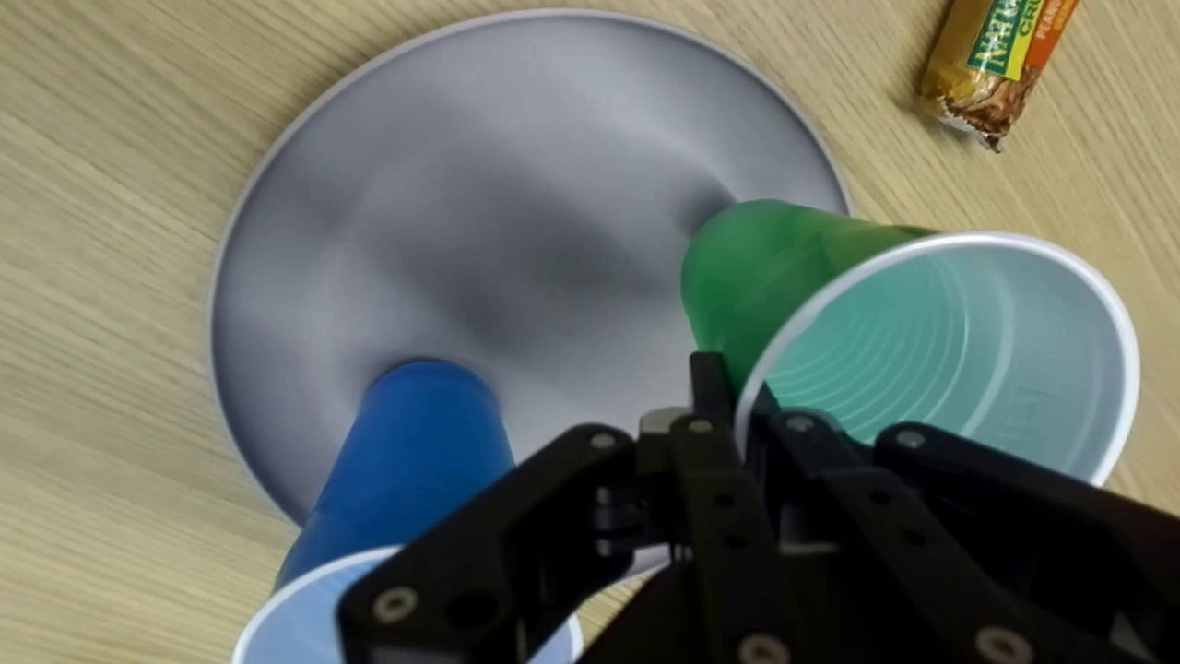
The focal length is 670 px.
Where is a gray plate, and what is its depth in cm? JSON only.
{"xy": [481, 196], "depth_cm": 25.2}
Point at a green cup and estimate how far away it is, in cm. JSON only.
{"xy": [895, 324], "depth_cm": 21.1}
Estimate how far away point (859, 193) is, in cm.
29.5
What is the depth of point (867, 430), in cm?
21.0
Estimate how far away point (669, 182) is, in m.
0.27
